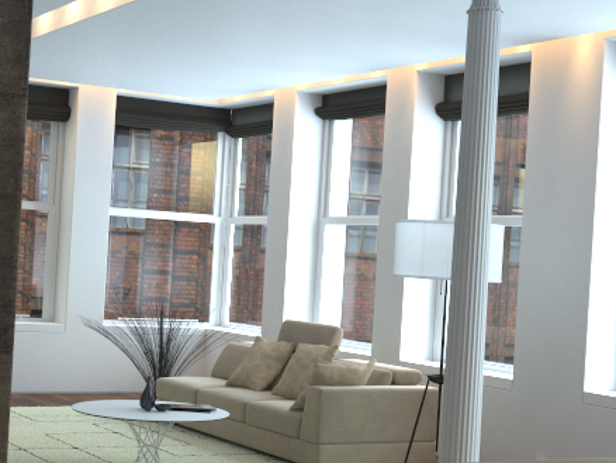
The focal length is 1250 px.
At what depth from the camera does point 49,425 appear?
31.8 ft

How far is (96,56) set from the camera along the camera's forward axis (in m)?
10.2

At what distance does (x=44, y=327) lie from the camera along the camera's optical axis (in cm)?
1195

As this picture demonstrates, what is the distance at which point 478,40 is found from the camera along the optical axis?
570 centimetres

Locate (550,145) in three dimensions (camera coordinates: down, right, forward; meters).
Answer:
(-0.59, 1.67, 8.71)

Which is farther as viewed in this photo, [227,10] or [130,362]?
[130,362]

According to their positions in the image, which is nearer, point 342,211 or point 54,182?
point 342,211

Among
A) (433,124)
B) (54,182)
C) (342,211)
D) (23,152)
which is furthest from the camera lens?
(54,182)

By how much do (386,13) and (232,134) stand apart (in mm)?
5457

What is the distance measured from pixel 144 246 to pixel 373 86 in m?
3.23

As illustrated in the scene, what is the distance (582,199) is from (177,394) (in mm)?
3655

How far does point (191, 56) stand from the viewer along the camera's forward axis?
9939 mm

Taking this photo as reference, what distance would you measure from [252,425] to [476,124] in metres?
4.03

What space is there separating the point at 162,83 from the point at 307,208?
5.85ft

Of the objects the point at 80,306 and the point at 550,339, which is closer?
the point at 550,339

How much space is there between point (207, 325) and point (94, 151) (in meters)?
2.31

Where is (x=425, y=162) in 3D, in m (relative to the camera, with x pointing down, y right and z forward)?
(-0.55, 0.94, 10.14)

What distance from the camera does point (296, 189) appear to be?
38.2 ft

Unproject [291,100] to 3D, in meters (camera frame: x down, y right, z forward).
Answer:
(-1.22, -0.16, 11.70)

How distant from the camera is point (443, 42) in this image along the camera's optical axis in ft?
28.8

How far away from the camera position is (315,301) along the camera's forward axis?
1175 centimetres

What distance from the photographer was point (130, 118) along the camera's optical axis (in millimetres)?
12610

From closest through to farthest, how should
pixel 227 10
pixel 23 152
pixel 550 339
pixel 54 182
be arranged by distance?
pixel 23 152 → pixel 227 10 → pixel 550 339 → pixel 54 182
